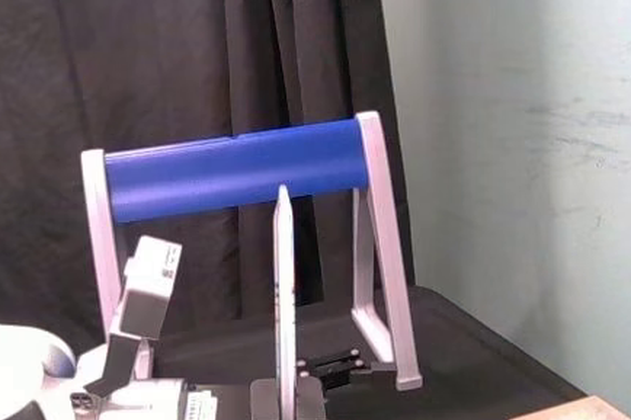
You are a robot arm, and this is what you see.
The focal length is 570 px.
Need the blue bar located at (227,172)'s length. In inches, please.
10.1 in end to end.
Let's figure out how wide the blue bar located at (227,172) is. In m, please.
That'd be about 0.066 m.
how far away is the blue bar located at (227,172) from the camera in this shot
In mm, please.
It's roughly 568 mm from the lens.
